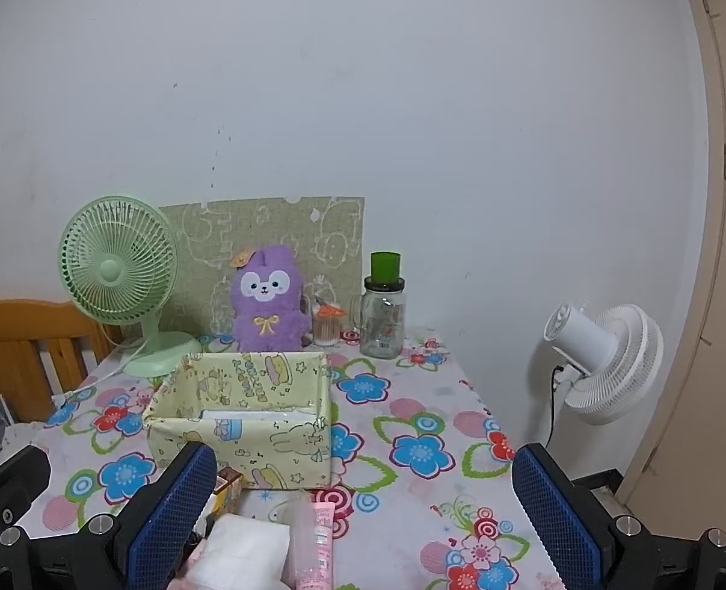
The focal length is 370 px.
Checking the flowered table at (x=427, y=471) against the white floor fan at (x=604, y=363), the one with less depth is the flowered table.
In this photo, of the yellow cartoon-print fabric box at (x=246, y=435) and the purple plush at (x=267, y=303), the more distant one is the purple plush.
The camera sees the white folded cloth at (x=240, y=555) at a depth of 23.7 centimeters.
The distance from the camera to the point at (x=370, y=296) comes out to 65.9 centimeters.
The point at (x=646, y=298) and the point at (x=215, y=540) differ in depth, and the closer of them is the point at (x=215, y=540).
